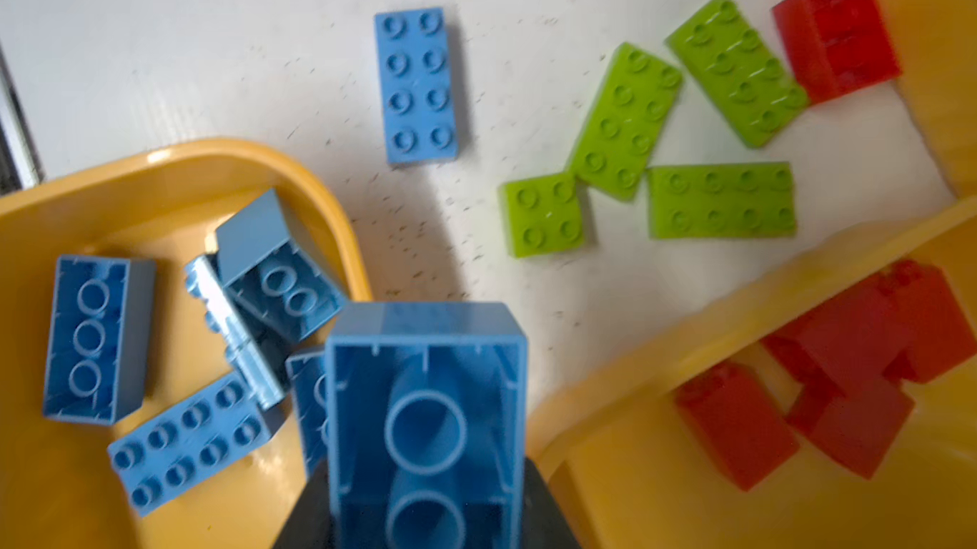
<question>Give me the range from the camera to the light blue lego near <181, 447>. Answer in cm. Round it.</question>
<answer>Estimated at 20 centimetres.</answer>
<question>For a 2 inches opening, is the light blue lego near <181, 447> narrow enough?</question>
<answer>Yes</answer>
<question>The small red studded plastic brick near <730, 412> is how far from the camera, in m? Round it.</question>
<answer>The small red studded plastic brick near <730, 412> sits about 0.21 metres away.</answer>
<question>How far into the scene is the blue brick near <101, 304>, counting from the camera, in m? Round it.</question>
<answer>0.21 metres.</answer>
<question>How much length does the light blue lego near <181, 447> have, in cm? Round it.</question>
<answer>I make the light blue lego near <181, 447> about 7 centimetres.</answer>
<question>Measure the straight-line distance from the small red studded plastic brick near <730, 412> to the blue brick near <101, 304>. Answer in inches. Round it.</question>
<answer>Best guess: 11 inches.</answer>
